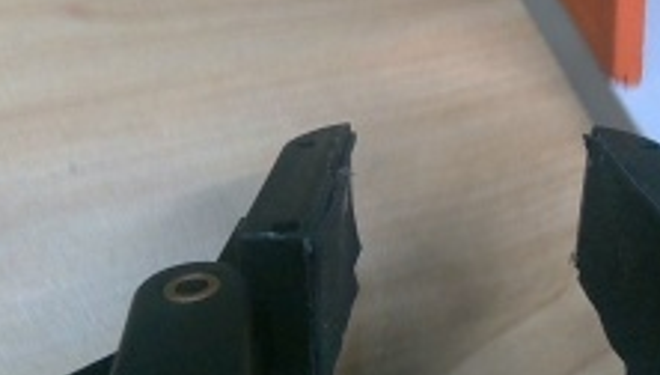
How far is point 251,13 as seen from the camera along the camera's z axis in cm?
15.1

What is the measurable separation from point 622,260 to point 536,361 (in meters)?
0.04

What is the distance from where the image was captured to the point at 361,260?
12.6 cm

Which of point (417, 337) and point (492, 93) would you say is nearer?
point (417, 337)

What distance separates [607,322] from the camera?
88 mm

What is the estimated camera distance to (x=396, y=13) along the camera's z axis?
0.15 metres

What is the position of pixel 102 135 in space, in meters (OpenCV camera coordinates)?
(-0.045, -0.011, 0.137)

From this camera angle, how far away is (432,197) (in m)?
0.13

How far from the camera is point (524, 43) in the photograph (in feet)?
0.49

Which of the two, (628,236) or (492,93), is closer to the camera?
(628,236)

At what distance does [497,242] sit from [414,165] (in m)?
0.02

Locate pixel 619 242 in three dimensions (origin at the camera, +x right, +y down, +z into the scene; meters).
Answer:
(0.039, 0.008, 0.084)

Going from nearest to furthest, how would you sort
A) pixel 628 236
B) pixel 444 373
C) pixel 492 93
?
1. pixel 628 236
2. pixel 444 373
3. pixel 492 93

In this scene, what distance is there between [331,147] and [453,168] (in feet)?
0.16

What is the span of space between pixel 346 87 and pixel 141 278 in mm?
57

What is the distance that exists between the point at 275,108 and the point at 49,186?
46 millimetres

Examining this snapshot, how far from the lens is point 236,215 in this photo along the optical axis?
0.425 feet

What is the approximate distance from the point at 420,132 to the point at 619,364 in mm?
61

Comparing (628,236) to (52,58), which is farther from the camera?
(52,58)

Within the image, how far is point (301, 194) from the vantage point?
82 mm

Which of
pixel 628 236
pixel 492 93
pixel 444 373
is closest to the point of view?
pixel 628 236

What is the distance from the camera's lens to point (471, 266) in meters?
0.13

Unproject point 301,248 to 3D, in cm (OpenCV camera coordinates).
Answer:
(-0.3, 0.7, 7.4)
